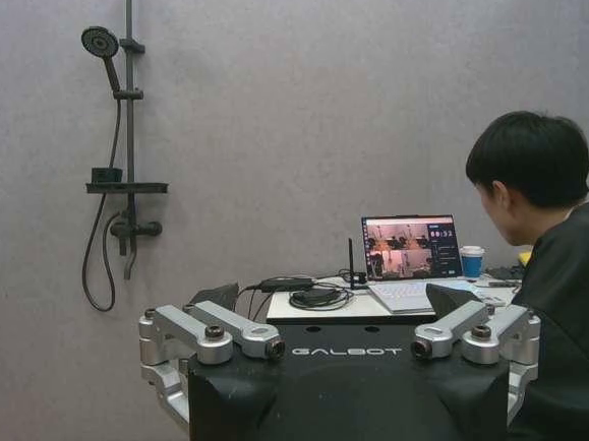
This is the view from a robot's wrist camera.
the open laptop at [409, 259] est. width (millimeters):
337
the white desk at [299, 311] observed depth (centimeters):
114.4
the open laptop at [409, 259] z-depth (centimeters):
137.5
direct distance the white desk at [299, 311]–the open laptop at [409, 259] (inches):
17.8
